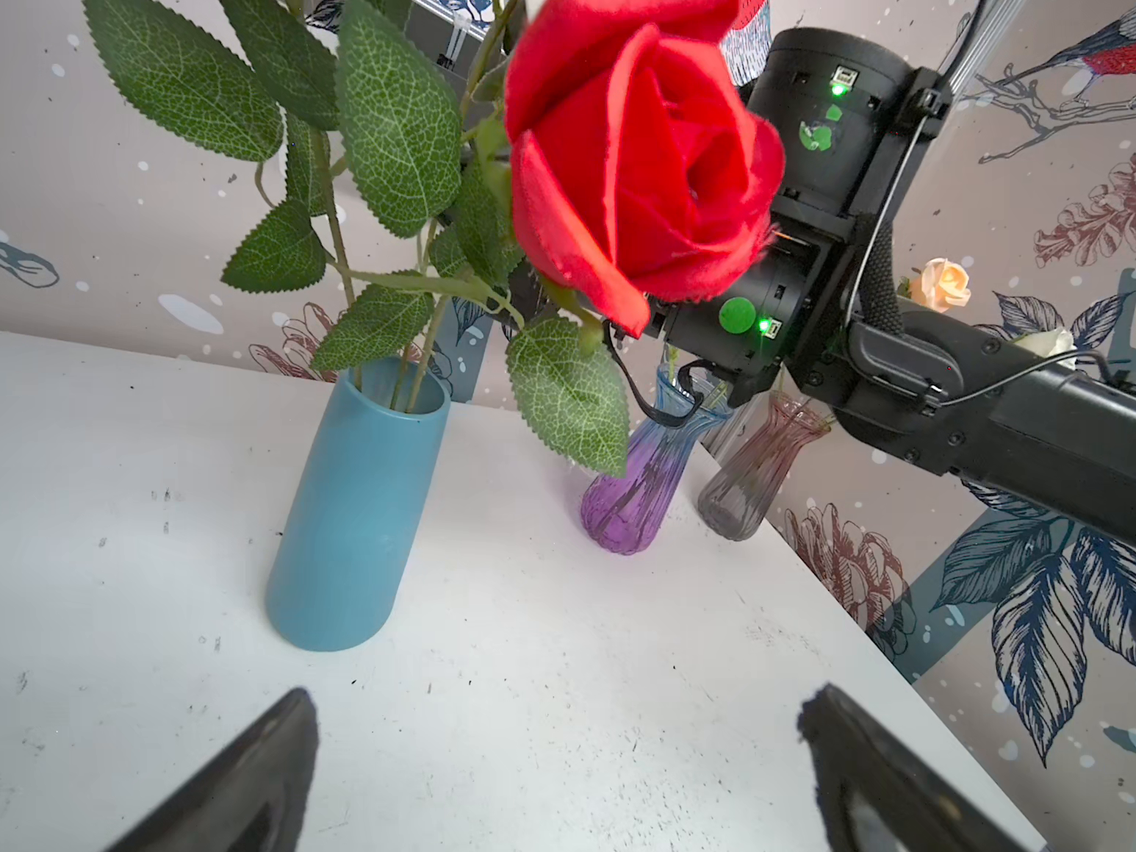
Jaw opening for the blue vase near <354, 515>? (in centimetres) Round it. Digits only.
8
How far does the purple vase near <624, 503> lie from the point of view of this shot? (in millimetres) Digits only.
615
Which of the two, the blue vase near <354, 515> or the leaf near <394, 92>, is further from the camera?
blue vase
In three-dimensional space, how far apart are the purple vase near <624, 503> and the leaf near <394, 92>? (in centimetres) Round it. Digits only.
50
